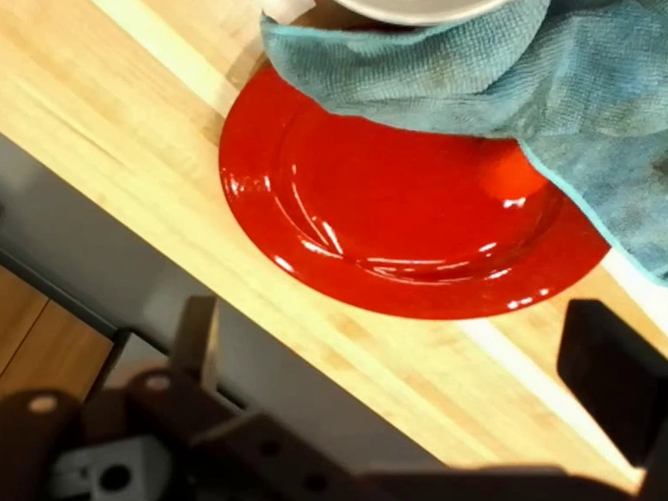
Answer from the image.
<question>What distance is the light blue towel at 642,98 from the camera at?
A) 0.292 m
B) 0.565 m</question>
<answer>A) 0.292 m</answer>
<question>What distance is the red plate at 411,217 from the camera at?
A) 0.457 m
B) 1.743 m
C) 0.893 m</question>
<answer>A) 0.457 m</answer>
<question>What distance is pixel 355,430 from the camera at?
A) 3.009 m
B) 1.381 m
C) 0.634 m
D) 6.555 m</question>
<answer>A) 3.009 m</answer>
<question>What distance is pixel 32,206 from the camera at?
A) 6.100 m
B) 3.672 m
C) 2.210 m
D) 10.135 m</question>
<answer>C) 2.210 m</answer>
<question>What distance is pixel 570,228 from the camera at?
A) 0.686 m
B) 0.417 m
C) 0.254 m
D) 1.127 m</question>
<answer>B) 0.417 m</answer>
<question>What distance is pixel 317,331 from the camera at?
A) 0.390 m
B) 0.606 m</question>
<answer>B) 0.606 m</answer>
